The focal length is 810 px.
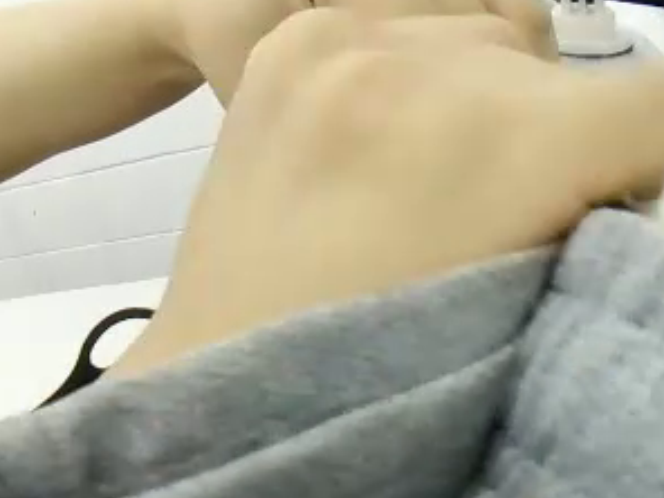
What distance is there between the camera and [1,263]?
2.04 m

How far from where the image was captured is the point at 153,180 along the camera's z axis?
1.84m

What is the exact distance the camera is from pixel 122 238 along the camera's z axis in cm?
191.2

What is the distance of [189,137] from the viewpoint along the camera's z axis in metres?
1.79
